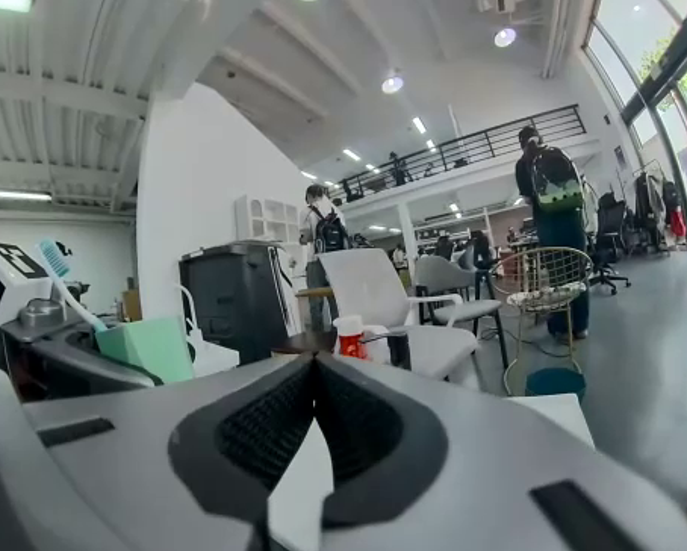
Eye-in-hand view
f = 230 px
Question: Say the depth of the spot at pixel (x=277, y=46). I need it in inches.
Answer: 131.9 in.

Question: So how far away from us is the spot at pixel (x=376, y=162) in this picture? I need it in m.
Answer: 6.618 m.

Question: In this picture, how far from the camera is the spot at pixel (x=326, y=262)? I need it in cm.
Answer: 104.9 cm.

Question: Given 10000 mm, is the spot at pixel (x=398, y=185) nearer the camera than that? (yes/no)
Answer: Yes.

